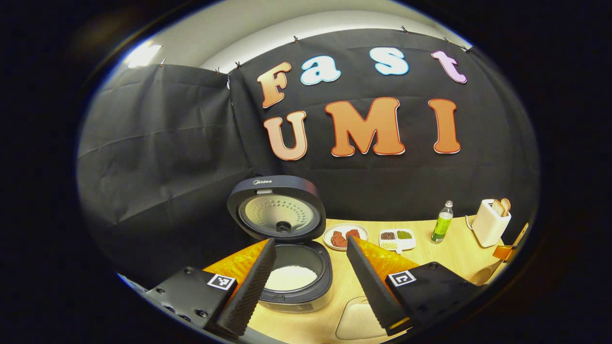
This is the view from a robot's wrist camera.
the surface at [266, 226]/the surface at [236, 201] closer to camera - the surface at [236, 201]
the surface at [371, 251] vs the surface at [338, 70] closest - the surface at [371, 251]
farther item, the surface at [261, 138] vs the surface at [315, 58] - the surface at [261, 138]
